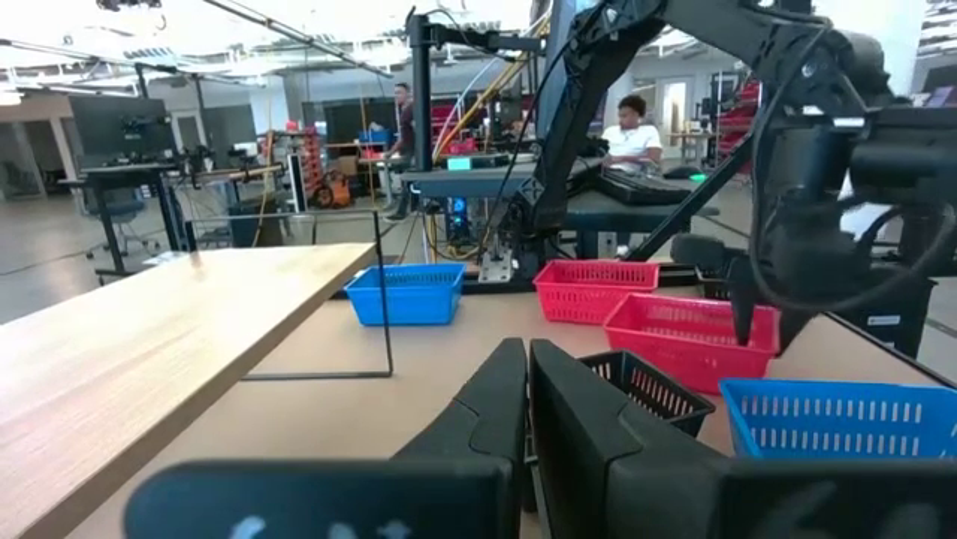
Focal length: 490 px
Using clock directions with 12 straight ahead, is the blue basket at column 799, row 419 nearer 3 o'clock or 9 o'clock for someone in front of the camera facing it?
9 o'clock.
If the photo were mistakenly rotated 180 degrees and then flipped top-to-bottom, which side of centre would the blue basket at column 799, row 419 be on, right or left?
Left.
